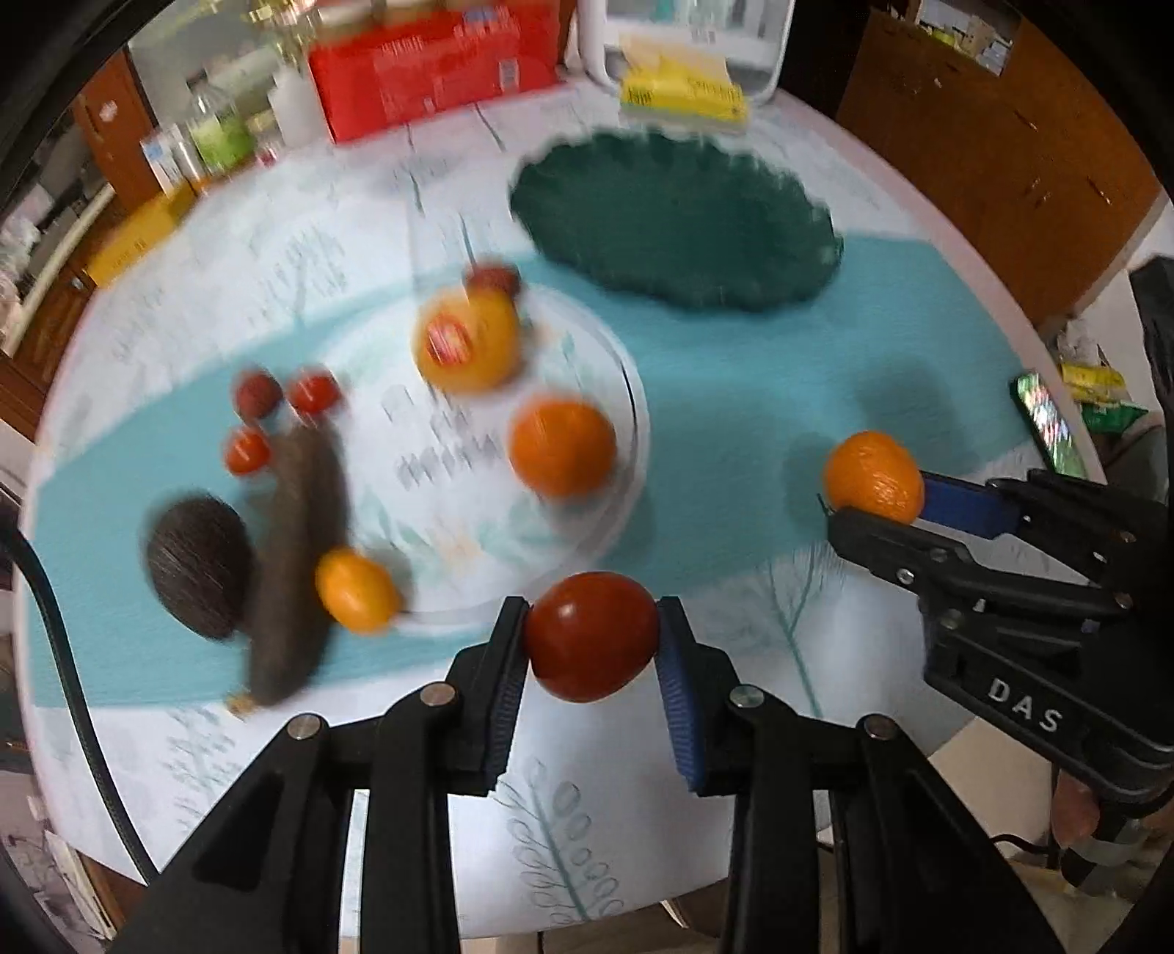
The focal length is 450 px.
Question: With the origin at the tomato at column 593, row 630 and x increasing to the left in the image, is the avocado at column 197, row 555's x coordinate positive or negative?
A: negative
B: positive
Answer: B

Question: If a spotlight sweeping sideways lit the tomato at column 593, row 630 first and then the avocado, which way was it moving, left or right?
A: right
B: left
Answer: B

